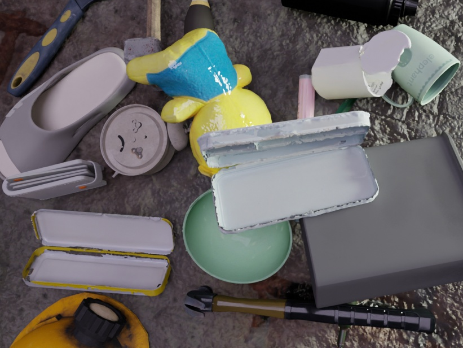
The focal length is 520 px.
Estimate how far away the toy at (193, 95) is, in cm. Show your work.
Edges: (132, 59), (217, 172)
Actual span ≈ 19.2 cm
Span in pixels = √((217 − 132)² + (172 − 59)²) = 141 px
Distance = focal length × actual span / span in pixels = 520 × 19.2 / 141 = 70.8 cm
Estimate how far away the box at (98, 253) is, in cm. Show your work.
Edges: (28, 259), (171, 270)
Actual span ≈ 20.7 cm
Span in pixels = √((171 − 28)² + (270 − 259)²) = 143 px
Distance = focal length × actual span / span in pixels = 520 × 20.7 / 143 = 75.3 cm
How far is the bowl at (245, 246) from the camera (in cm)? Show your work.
Edges: (183, 220), (285, 262)
Actual span ≈ 15.5 cm
Span in pixels = √((285 − 183)² + (262 − 220)²) = 110 px
Distance = focal length × actual span / span in pixels = 520 × 15.5 / 110 = 73.3 cm
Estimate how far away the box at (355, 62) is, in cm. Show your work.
Edges: (311, 73), (411, 45)
Actual span ≈ 14.6 cm
Span in pixels = √((411 − 311)² + (73 − 45)²) = 104 px
Distance = focal length × actual span / span in pixels = 520 × 14.6 / 104 = 73.0 cm
